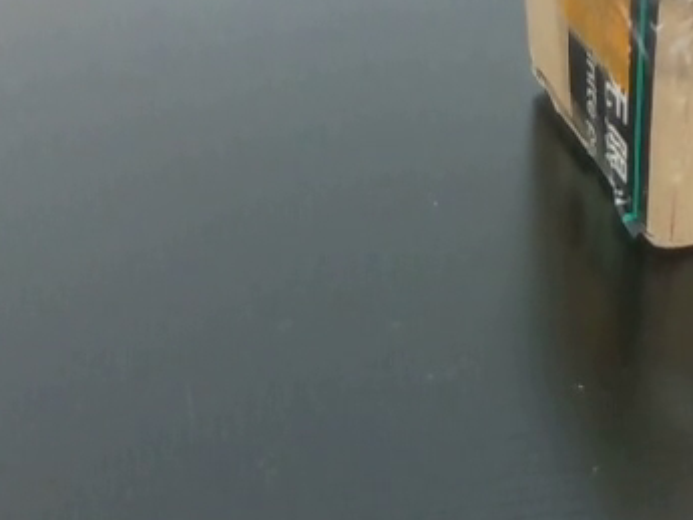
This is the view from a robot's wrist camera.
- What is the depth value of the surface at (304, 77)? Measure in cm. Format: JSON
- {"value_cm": 43.6}
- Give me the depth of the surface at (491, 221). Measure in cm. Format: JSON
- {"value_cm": 35.9}
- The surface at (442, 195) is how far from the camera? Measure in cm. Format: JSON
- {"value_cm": 37.2}
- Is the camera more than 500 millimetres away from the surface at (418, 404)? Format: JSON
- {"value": false}
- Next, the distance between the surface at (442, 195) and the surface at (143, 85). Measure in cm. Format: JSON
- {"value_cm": 13.0}
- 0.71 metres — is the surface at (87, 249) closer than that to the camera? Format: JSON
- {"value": true}
